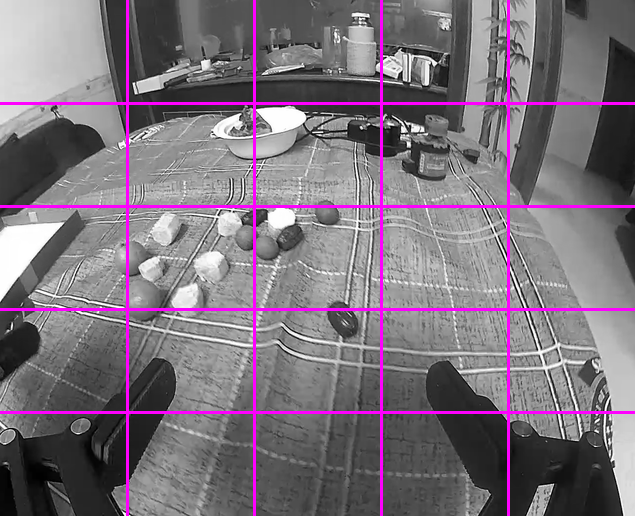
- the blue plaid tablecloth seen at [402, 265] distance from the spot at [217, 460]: 21 centimetres
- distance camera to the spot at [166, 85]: 89 centimetres
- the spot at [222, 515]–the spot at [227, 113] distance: 104 centimetres
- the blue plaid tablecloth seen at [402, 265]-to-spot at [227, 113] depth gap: 64 centimetres
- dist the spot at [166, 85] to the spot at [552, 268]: 122 centimetres
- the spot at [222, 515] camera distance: 11 centimetres
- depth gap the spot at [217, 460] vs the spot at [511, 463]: 9 centimetres
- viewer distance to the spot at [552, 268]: 23 centimetres
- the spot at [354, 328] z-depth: 20 centimetres
